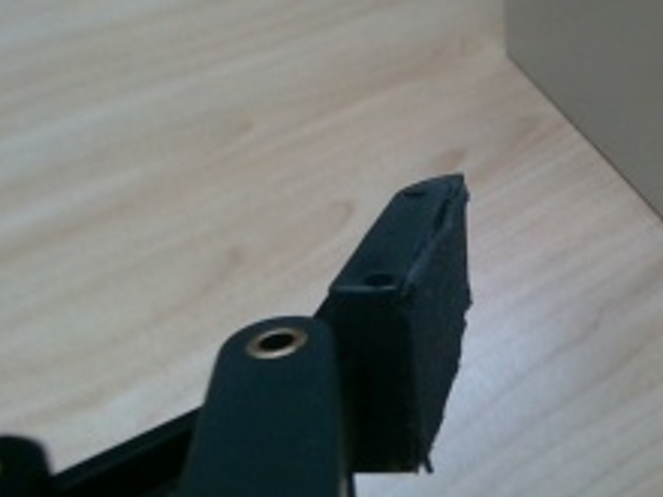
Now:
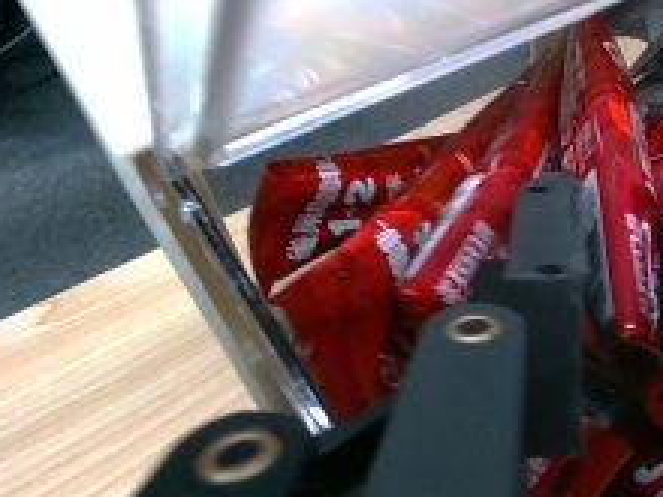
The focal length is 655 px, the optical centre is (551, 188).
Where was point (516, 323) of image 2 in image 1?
on the gripper
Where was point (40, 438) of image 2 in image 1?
out of view
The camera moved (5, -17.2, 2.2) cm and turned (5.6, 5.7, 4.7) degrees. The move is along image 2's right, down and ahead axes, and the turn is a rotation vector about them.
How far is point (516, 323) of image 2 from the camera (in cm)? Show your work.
Same point in image 1: it moves with the camera, so can't triangulate
Depth ≈ 6.2 cm
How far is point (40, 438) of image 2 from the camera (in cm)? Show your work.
Same point in image 1: out of view, so can't triangulate
Depth ≈ 30.3 cm
